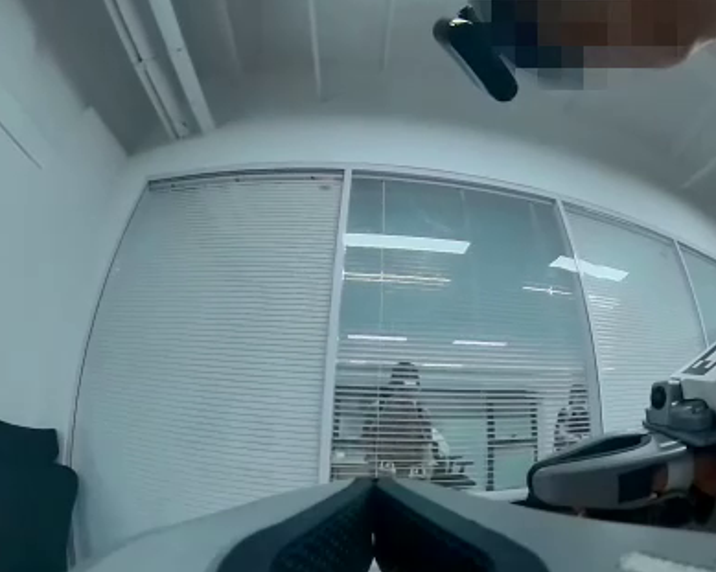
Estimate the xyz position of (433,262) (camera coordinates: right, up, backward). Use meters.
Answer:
(0.298, 0.100, -1.098)

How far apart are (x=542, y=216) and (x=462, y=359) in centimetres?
88.3

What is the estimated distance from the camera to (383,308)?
100.4cm

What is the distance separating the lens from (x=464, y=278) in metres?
1.07

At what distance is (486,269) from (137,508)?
1641mm

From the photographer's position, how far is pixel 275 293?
1.03 m

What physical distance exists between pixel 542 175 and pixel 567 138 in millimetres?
616

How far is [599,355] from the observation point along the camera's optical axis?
36.17 inches

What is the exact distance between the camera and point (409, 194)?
1.26 metres

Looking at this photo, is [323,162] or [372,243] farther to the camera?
[323,162]

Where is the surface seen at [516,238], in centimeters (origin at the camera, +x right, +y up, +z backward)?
(70.5, 23.8, -117.2)

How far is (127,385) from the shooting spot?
2.767 feet

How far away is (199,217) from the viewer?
1.19 meters

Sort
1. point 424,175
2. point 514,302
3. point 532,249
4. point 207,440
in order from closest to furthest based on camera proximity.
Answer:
point 207,440, point 514,302, point 532,249, point 424,175

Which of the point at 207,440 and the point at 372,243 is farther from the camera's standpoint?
the point at 372,243

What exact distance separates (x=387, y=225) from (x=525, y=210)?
0.70 metres

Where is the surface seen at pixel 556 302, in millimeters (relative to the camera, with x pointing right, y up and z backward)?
(838, -38, -1031)

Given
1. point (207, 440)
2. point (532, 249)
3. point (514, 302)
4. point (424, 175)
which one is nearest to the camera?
point (207, 440)

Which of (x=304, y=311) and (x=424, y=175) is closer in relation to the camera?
(x=304, y=311)

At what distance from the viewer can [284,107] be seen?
1.56m

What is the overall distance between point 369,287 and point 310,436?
0.57m

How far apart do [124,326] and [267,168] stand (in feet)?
3.08

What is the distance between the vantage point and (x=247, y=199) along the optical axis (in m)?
1.24
